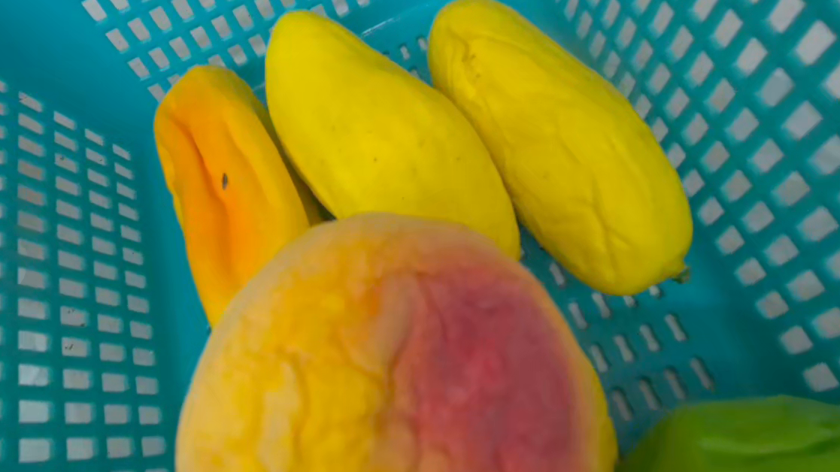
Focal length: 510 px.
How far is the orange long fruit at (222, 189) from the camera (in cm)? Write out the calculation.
Actual size ≈ 4.4 cm
Edges: (174, 206), (287, 168)
Apparent size = √((287 - 174)² + (206 - 168)²) = 119 px
Distance from the camera = focal length × actual size / apparent size = 510 × 4.4 / 119 = 18.9 cm
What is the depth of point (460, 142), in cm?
15.9
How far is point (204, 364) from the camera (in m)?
0.073
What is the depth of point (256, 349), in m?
0.068
